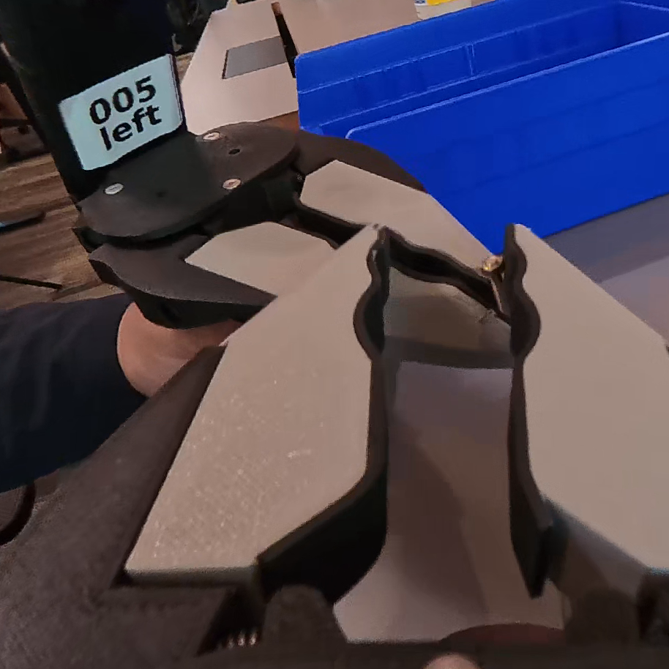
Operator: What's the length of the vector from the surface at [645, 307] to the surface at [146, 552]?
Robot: ~262 mm
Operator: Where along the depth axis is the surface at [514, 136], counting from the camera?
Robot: ~287 mm
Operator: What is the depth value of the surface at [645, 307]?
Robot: ~265 mm
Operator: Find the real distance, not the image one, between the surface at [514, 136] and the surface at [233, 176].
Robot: ~162 mm
